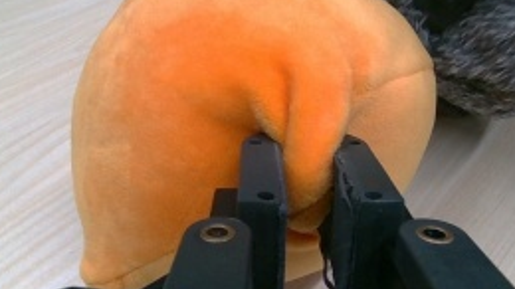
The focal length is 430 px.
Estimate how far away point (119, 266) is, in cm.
12.7
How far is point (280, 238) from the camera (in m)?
0.076
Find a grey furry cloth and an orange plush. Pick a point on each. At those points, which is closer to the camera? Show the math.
Grey furry cloth: pixel (492, 52), depth: about 16.6 cm
Orange plush: pixel (250, 44), depth: about 9.2 cm
Compare the depths: 9.2 < 16.6
Closer: orange plush
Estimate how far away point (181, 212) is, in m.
0.106
